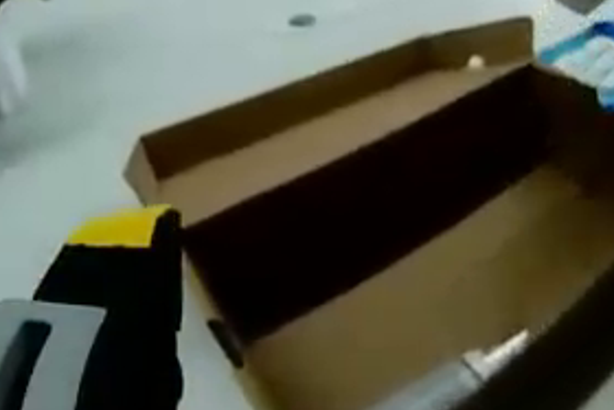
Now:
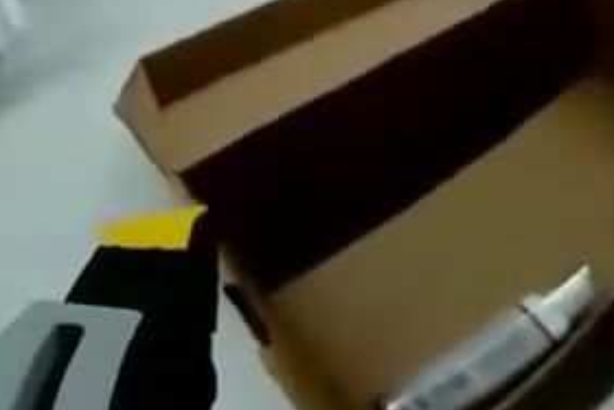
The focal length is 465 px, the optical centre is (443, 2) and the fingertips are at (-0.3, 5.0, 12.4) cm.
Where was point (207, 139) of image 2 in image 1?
[199, 207]
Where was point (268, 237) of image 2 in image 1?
[251, 295]
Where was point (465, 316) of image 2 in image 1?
[416, 366]
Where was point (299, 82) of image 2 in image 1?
[283, 163]
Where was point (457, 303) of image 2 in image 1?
[409, 358]
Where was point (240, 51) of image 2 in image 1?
[231, 135]
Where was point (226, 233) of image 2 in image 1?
[214, 287]
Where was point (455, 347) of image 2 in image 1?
[404, 389]
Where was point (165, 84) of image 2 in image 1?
[162, 160]
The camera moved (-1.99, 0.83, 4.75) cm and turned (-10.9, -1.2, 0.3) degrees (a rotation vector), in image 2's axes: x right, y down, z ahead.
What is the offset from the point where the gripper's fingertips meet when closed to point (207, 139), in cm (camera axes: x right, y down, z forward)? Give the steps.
In image 1: (199, 207)
Lens distortion: too large to triangulate
Estimated depth ≈ 19.8 cm
Right of the camera ≈ -11.5 cm
Down from the camera ≈ 6.6 cm
Offset = (right, down, depth) - fingertips = (-11.5, 6.6, 19.8) - (-0.3, 5.0, 12.4) = (-11.2, 1.6, 7.4) cm
Between the fingers? no
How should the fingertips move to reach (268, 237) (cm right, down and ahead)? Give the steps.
In image 1: (251, 295)
Lens distortion: too large to triangulate
Estimated depth ≈ 21.5 cm
Right of the camera ≈ -9.4 cm
Down from the camera ≈ 12.7 cm
Offset = (right, down, depth) - fingertips = (-9.4, 12.7, 21.5) - (-0.3, 5.0, 12.4) = (-9.1, 7.7, 9.1) cm
Between the fingers? no
